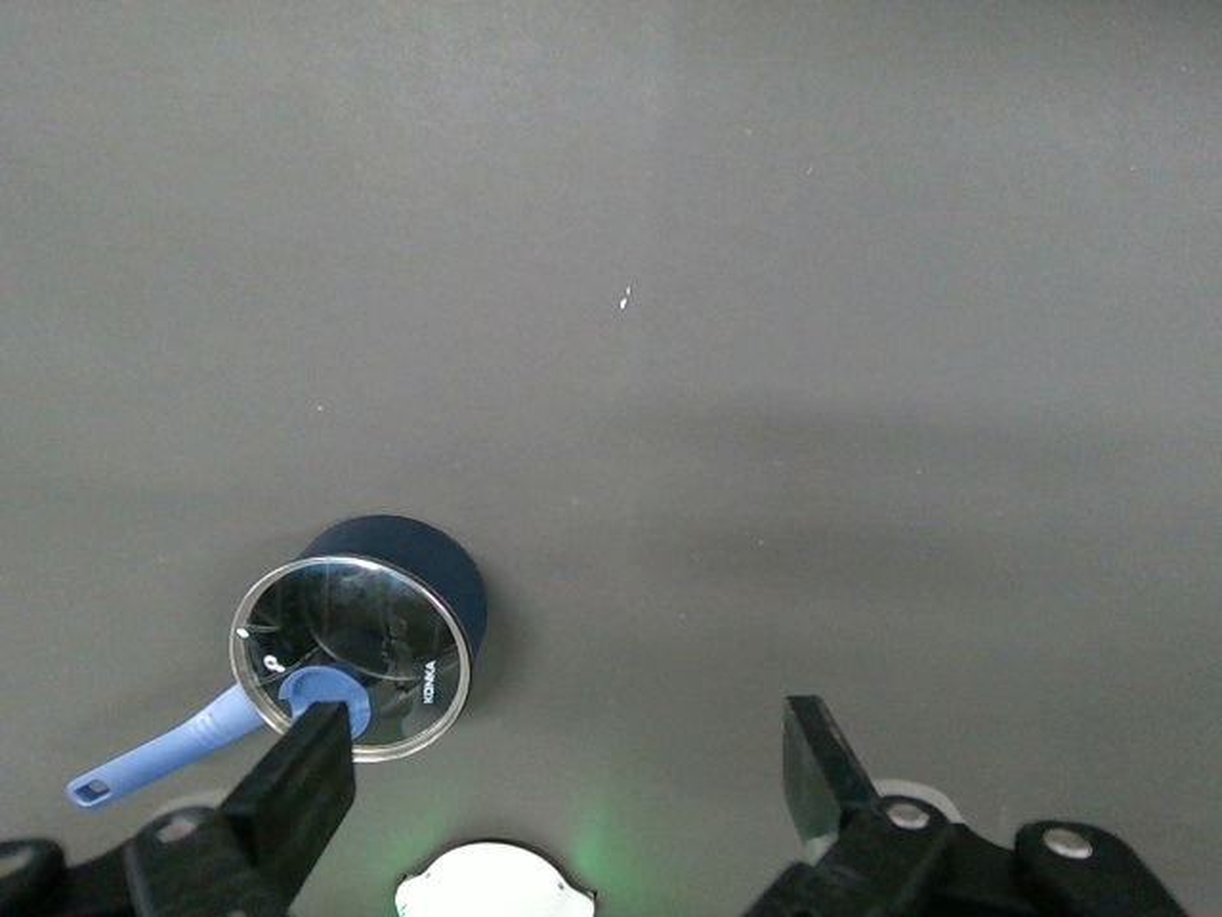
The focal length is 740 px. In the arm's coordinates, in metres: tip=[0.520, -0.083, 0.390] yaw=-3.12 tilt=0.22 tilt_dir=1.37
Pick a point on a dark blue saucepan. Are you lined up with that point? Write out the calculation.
Dark blue saucepan: pixel (392, 593)
Where the gripper would land: (627, 391)
Gap right in the image ~ -0.160 m
Gap up in the image ~ -0.120 m
Image right, in the arm's axes = (cos(yaw), sin(yaw)) = (cos(-3.12), sin(-3.12)) = (-1.000, -0.022)
Image up, in the arm's axes = (-sin(yaw), cos(yaw)) = (0.022, -1.000)
Move = gap right * image right + gap up * image up = -0.160 * (-1.000, -0.022) + (-0.120) * (0.022, -1.000) = (0.157, 0.124) m
New position = tip + move = (0.520, -0.083) + (0.157, 0.124) = (0.677, 0.041) m
Length of the move = sqrt(0.157**2 + 0.124**2) = 0.200 m
Lined up (within 0.02 m)? 0.200 >= 0.02, so no
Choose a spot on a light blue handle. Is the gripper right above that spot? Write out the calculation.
Light blue handle: pixel (168, 753)
Where the gripper would land: (627, 391)
Gap right in the image ~ -0.299 m
Gap up in the image ~ -0.206 m
Image right, in the arm's axes = (cos(yaw), sin(yaw)) = (cos(-3.12), sin(-3.12)) = (-1.000, -0.022)
Image up, in the arm's axes = (-sin(yaw), cos(yaw)) = (0.022, -1.000)
Move = gap right * image right + gap up * image up = -0.299 * (-1.000, -0.022) + (-0.206) * (0.022, -1.000) = (0.294, 0.213) m
New position = tip + move = (0.520, -0.083) + (0.294, 0.213) = (0.814, 0.130) m
Length of the move = sqrt(0.294**2 + 0.213**2) = 0.363 m
Lined up (within 0.02 m)? 0.363 >= 0.02, so no
